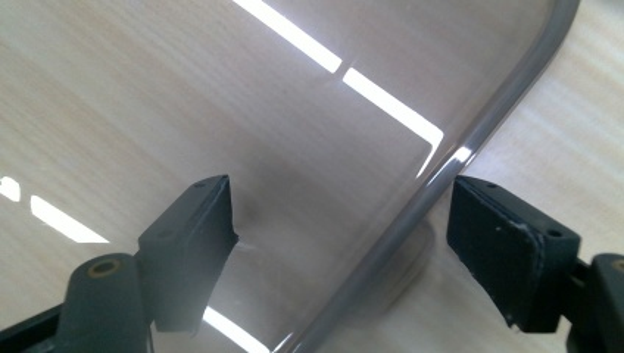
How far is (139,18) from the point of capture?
111 millimetres

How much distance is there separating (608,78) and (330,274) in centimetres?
11.3

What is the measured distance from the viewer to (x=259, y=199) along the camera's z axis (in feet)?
0.370

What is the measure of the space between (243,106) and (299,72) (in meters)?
0.023

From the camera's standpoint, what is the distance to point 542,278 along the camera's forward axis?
0.208 feet

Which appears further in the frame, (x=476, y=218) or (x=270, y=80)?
(x=270, y=80)

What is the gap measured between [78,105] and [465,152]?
5.40 inches

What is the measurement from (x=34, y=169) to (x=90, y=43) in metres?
0.051

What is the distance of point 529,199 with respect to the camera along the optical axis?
0.355ft

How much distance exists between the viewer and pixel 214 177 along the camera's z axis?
3.48 inches

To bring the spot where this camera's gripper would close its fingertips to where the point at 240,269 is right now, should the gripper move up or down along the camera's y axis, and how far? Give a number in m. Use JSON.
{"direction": "down", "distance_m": 0.027}

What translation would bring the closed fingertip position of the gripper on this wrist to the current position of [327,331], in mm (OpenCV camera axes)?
(-3, 49, 2)

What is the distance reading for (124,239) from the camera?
116mm

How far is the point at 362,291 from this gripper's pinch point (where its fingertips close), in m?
0.036

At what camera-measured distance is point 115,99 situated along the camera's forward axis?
0.371 feet

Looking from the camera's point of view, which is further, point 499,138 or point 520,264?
point 499,138

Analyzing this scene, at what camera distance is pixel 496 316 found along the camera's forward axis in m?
0.110

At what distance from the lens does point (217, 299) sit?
11.6 centimetres

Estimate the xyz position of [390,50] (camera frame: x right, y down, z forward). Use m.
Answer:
(0.027, -0.042, 0.108)

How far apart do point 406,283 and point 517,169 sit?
54 mm

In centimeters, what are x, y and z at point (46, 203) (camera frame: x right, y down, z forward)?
(-9.8, 1.0, 11.7)

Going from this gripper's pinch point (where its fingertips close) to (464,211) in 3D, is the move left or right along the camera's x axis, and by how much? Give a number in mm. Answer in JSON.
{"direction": "right", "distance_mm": 31}

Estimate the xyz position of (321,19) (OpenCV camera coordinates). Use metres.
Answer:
(0.003, -0.053, 0.108)

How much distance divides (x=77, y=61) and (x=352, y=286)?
12.6 centimetres
